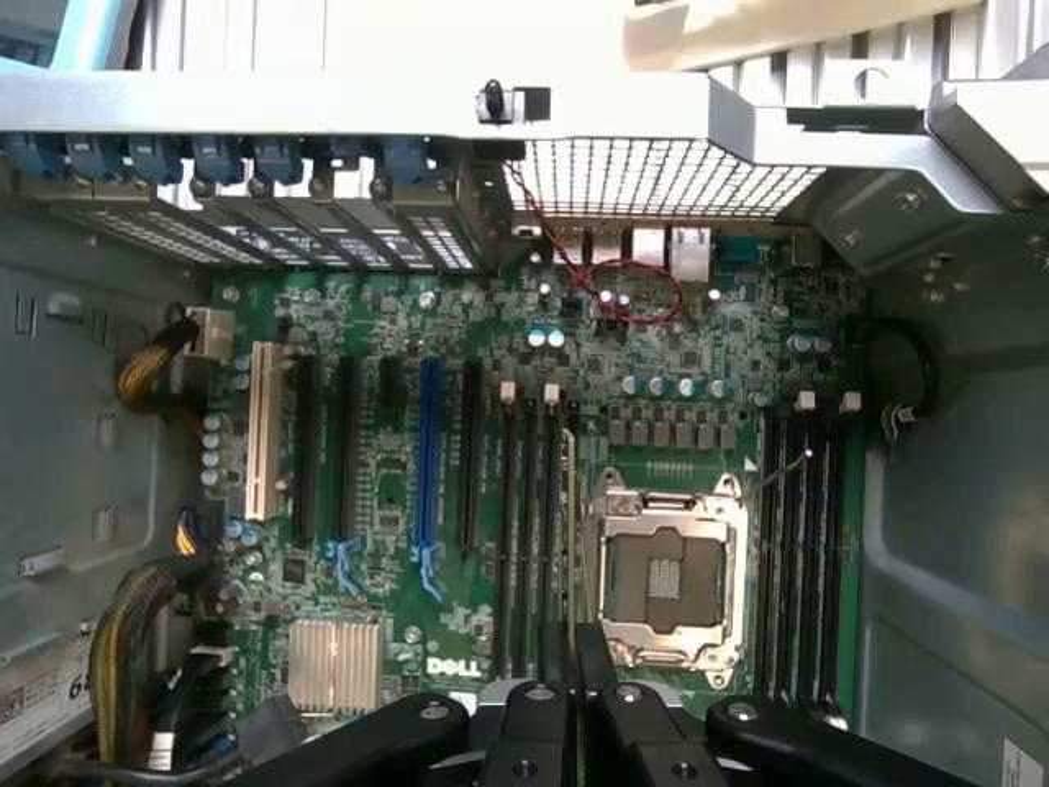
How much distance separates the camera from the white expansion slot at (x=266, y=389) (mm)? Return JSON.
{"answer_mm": 310}
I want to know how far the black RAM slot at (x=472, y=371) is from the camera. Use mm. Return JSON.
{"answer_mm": 312}
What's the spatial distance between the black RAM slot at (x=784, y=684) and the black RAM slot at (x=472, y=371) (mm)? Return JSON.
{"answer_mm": 209}
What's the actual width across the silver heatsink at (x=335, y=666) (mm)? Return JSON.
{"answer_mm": 46}
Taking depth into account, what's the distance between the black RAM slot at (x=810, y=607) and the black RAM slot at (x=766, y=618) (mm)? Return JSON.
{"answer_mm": 22}
